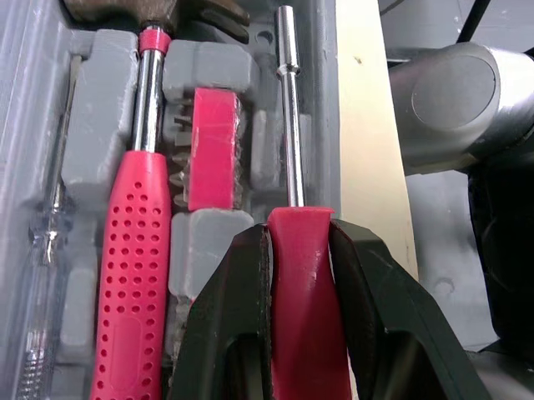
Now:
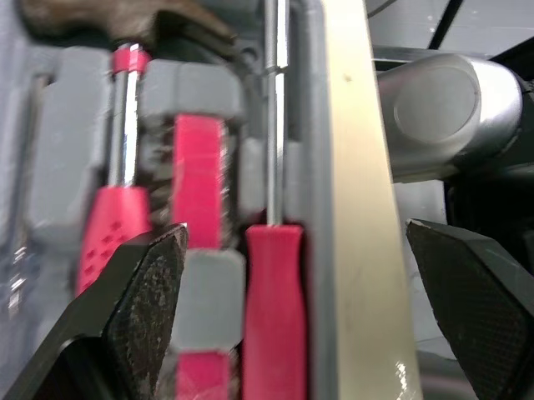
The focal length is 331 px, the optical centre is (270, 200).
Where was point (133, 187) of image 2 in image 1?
[155, 152]
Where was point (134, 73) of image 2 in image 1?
[157, 52]
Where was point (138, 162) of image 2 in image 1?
[160, 130]
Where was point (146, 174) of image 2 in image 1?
[167, 141]
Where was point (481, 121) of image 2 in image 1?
[500, 108]
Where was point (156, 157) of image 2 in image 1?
[176, 126]
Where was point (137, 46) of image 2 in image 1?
[161, 27]
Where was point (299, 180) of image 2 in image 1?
[308, 149]
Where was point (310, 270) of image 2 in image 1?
hidden
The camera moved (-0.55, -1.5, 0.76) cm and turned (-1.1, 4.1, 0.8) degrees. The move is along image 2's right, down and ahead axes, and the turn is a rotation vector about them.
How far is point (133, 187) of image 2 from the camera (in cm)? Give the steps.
Match in image 1: (155, 152)
Lens distortion: small
With the camera's turn undone = (155, 152) rotated by (1.1, -4.1, -0.8) degrees = (127, 146)
Parallax in y = 146 − 187 = -41 px
Pixels from centre = 146 − 200 = -54 px
Depth = (focal length × move down − pixels from centre × move ahead) ÷ parallax = (331 × (-1.5) − (-54) × 0.76) ÷ (-41) = (-496.5 − (-41.04)) ÷ (-41) = -455.46 ÷ (-41) = 11.1 cm
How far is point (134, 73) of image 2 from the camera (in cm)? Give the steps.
Match in image 1: (157, 52)
Lens distortion: small
With the camera's turn undone = (157, 52) rotated by (1.1, -4.1, -0.8) degrees = (126, 42)
Parallax in y = 42 − 73 = -31 px
Pixels from centre = 42 − 200 = -158 px
Depth = (focal length × move down − pixels from centre × move ahead) ÷ parallax = (331 × (-1.5) − (-158) × 0.76) ÷ (-31) = (-496.5 − (-120.08)) ÷ (-31) = -376.42 ÷ (-31) = 12.1 cm
